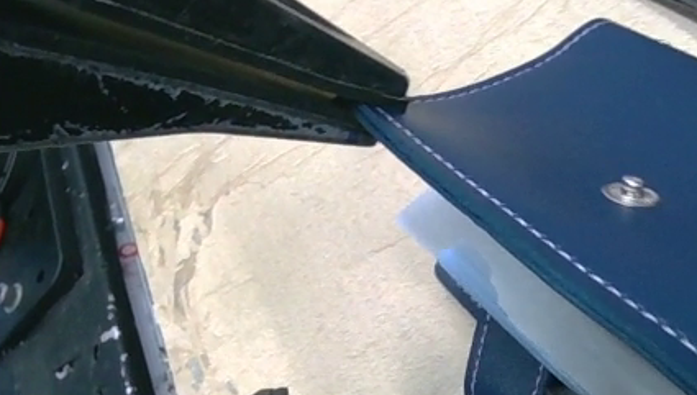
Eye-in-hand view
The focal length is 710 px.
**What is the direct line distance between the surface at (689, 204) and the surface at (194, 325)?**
~0.185 m

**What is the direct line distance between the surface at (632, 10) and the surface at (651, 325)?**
~0.117 m

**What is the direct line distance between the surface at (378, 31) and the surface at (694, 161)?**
~0.143 m

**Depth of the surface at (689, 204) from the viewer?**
~0.105 m

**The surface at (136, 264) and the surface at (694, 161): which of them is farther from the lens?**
the surface at (136, 264)

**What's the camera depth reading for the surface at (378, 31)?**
~0.241 m

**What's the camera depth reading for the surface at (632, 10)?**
~0.177 m

